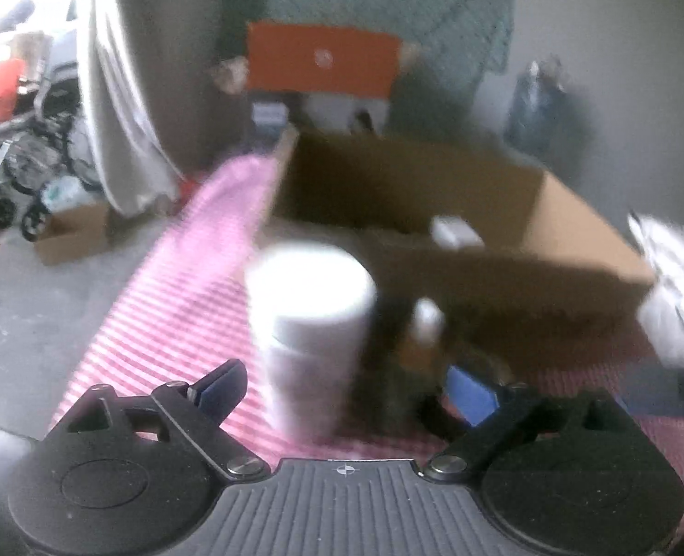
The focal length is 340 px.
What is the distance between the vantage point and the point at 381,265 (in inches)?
6.29

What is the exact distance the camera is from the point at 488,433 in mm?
73

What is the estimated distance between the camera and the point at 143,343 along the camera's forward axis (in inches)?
8.96

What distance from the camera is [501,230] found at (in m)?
0.39

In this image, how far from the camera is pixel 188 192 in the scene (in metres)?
1.13

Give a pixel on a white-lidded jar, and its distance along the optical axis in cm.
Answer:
(310,330), 12.5 cm

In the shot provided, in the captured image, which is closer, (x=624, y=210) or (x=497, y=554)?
(x=497, y=554)

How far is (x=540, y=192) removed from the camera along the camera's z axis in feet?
1.17

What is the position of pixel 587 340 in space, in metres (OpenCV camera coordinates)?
(0.185, 0.047, 0.210)

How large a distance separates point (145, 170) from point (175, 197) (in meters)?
0.16

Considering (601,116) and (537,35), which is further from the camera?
(601,116)

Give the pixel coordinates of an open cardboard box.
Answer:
[571,239]

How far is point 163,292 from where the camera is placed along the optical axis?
27.2cm

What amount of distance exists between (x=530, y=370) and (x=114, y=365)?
0.31m

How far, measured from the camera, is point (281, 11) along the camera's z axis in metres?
1.20

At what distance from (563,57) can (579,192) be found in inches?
31.80

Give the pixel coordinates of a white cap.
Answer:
(426, 324)

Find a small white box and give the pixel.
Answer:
(454, 231)

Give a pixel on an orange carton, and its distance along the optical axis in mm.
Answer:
(324, 59), 814 mm

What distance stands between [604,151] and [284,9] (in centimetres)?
186.5

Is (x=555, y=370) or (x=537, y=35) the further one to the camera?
(x=537, y=35)

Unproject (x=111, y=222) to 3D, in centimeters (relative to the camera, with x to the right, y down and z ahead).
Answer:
(-84.0, -20.4, 104.4)
